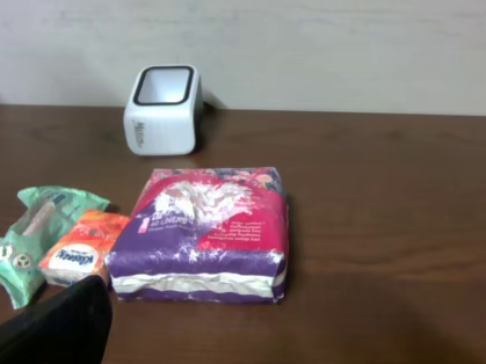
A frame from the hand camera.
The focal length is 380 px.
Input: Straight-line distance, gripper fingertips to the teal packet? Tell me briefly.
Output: The straight-line distance between the gripper tips and the teal packet is 29.6cm.
